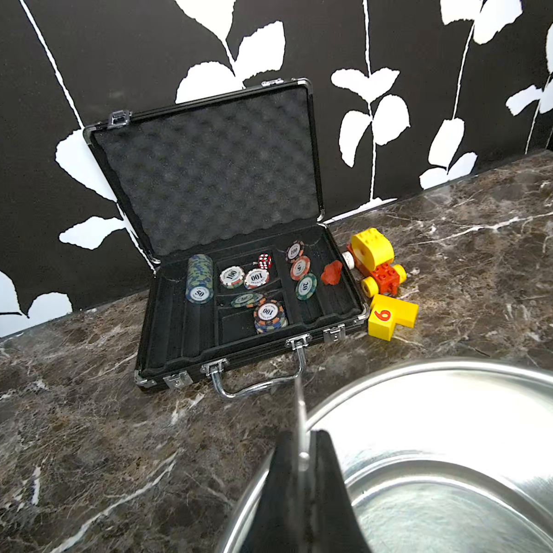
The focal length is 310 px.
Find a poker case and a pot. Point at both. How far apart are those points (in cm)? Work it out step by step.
Poker case: pixel (178, 331), depth ~ 42.4 cm
Pot: pixel (492, 371), depth ~ 18.0 cm
Difference across the image ~ 28.4 cm
Depth difference = 42.4 - 18.0 = 24.4 cm
Total distance = sqrt(difference across the image**2 + depth difference**2) = sqrt(28.4**2 + 24.4**2) = 37.4 cm
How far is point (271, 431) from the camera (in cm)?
33.6
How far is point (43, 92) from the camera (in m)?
0.38
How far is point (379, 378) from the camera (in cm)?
18.6
